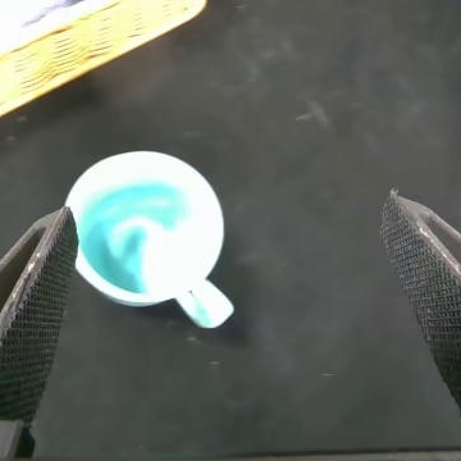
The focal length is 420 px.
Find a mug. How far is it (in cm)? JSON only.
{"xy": [146, 243], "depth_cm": 29.9}
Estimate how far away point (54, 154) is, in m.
0.306
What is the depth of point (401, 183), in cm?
35.3
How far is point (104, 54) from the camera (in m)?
0.321
